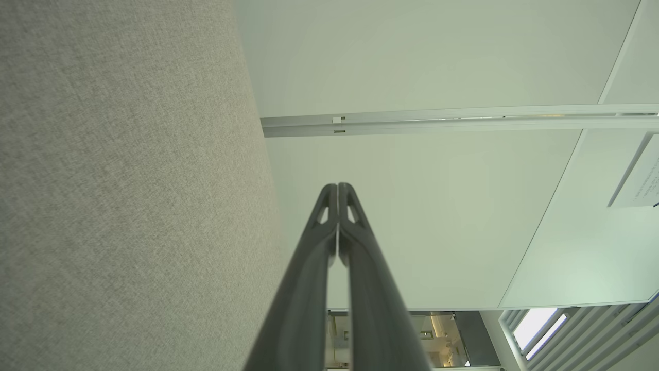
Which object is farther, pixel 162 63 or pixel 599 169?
pixel 599 169

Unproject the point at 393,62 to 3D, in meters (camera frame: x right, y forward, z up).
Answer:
(0.166, 0.657, 0.295)

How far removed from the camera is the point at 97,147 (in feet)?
0.460

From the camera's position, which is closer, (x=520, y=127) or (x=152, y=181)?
(x=152, y=181)

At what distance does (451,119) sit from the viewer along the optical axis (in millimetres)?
725

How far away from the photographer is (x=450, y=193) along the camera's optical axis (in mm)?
871

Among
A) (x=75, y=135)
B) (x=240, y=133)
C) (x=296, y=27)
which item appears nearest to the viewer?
(x=75, y=135)

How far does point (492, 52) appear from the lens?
0.633 meters

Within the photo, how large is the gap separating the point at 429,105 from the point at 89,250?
75.7 centimetres

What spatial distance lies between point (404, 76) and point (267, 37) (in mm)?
370

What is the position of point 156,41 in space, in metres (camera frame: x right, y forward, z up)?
(-0.132, 0.185, 0.101)

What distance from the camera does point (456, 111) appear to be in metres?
0.714

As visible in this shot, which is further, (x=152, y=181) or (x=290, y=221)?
(x=290, y=221)

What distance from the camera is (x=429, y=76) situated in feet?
2.202

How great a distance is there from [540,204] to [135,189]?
1.127 m

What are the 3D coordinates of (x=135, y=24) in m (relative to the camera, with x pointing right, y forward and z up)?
(-0.134, 0.165, 0.103)

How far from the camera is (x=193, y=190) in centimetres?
22.5

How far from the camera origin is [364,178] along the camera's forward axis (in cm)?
86.3

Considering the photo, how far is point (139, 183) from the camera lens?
16.9cm

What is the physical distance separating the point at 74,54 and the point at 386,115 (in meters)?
0.688

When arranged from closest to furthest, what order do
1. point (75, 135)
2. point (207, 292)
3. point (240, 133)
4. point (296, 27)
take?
point (75, 135) < point (207, 292) < point (240, 133) < point (296, 27)

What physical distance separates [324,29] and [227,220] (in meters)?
0.542

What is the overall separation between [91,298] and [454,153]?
33.63 inches
